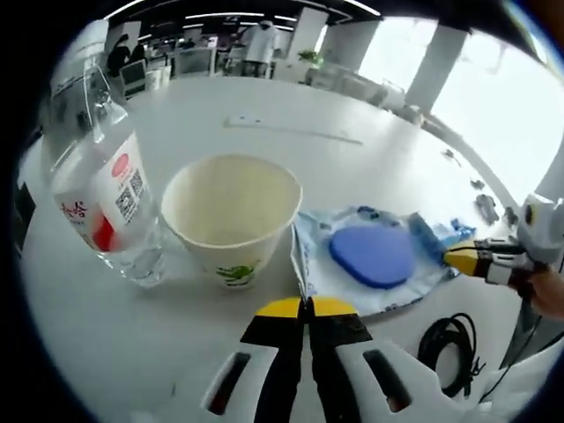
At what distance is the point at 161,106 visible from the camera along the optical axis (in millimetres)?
322

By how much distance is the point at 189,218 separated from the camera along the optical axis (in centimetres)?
10.2

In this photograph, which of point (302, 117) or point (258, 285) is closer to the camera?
point (258, 285)

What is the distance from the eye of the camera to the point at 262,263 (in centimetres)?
10.8

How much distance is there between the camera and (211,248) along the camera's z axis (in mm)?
69

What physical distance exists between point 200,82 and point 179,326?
79.2cm

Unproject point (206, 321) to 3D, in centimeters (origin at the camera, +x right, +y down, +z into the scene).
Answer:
(-6.9, 7.7, 11.1)

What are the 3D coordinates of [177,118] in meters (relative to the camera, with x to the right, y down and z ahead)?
(-0.253, -0.205, 0.285)

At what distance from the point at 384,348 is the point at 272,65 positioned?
3.101 metres

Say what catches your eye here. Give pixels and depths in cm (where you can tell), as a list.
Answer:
- paper cup [233, 216]: 13.8 cm
- water bottle [97, 185]
- blue printed packet [433, 233]: 20.3 cm
- long flat strip [292, 132]: 32.8 cm
- coiled black cable [448, 340]
- white table [292, 167]

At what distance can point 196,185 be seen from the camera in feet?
0.322

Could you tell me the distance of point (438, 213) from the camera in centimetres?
29.8

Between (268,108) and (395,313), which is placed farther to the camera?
(268,108)

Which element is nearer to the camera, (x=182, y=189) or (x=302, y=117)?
(x=182, y=189)

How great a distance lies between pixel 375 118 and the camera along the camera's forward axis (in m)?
0.633

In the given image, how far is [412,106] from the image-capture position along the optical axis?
1.541 m

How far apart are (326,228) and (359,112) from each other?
640 mm

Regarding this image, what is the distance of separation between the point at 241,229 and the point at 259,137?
20.2 centimetres
